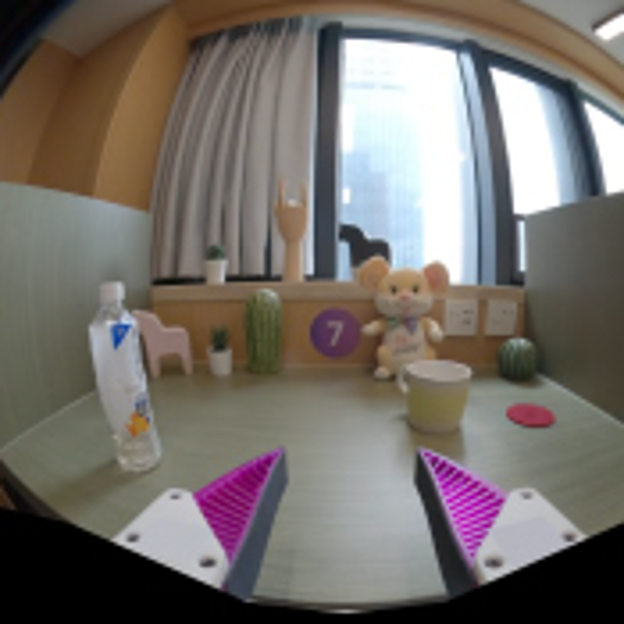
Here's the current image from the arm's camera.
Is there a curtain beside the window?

Yes, a grey one.

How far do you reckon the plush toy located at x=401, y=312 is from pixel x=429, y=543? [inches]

Straight line: 18.7 in.

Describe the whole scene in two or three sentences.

A pale greenish desk with partitions on both sides stands in front of a window with a grey curtain. On it are a clear bottle, a light yellow cup, a red disc, a plush mouse-like toy and cactus-like decorations, while a wooden hand and a dark animal figure stand on the ledge behind. Two gripper jaws with magenta ribbed inner surfaces reach in from the bottom.

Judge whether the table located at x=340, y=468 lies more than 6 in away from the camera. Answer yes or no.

Yes.

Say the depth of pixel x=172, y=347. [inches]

26.0 in.

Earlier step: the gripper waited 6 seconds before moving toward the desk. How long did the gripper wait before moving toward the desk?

6 seconds

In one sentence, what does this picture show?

A gripper with two jaws reaches over a desk holding a bottle, a cup, a plush toy and some small decorations, with a window behind.

